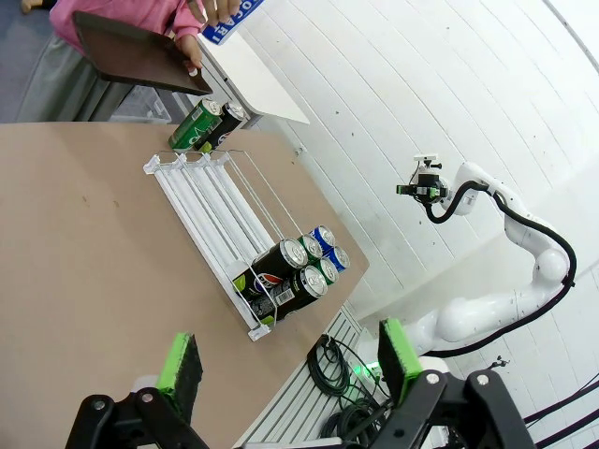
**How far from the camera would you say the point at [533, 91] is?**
About 157.8 centimeters

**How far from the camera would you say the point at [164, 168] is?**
About 61.7 centimeters

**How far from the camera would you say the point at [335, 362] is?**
About 94.3 centimeters

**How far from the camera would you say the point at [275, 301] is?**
About 54.8 centimeters

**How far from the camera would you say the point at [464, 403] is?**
About 9.9 centimeters

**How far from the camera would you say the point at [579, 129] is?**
About 148.7 centimeters

